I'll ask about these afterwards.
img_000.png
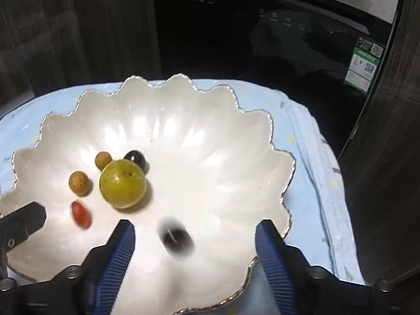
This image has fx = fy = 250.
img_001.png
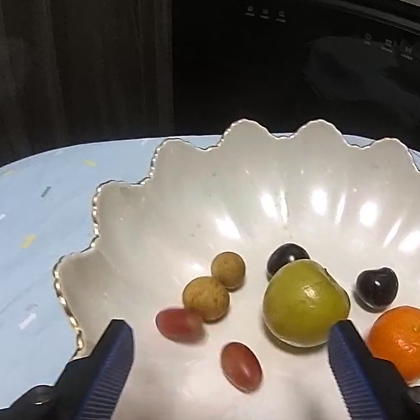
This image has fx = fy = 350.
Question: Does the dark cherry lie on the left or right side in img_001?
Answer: right

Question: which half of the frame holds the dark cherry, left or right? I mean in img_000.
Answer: left

